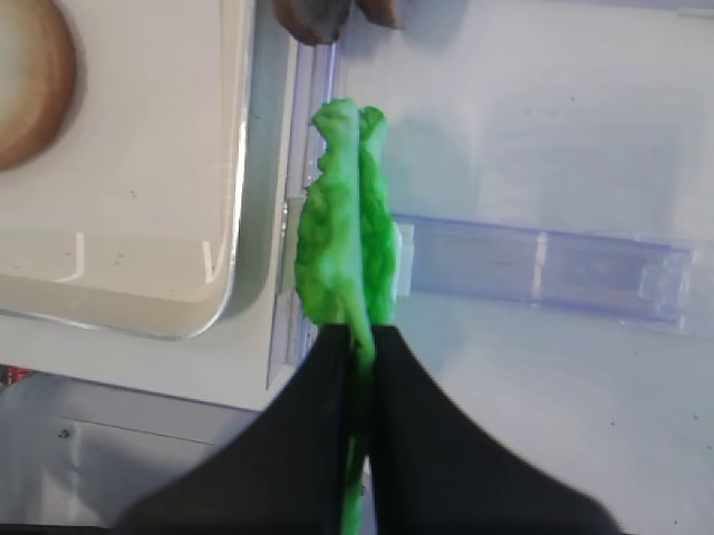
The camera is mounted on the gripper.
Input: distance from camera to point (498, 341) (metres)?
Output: Looks like 0.244 metres.
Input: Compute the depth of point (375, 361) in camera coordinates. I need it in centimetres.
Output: The depth is 10.2 centimetres.
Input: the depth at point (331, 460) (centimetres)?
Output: Approximately 6.9 centimetres.
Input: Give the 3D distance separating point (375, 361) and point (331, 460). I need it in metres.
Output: They're about 0.035 metres apart.
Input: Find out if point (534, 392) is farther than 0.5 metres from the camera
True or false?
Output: false
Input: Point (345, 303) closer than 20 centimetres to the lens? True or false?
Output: true
